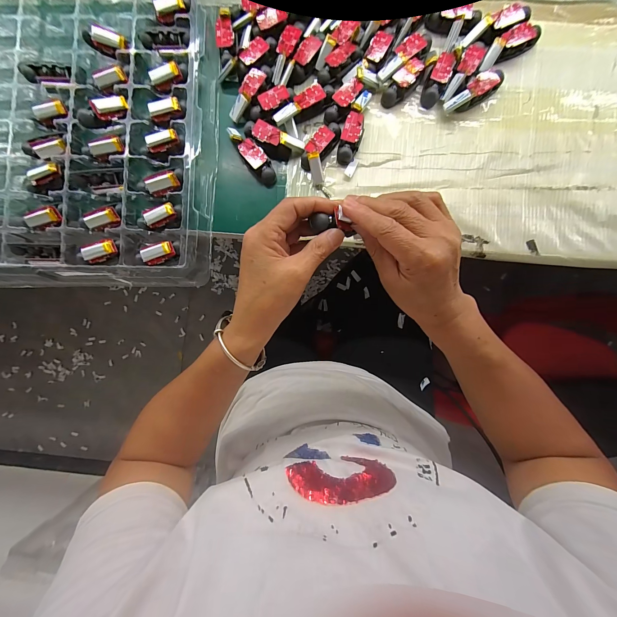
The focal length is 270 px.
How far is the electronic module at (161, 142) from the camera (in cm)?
31.8
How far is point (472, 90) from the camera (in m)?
0.314
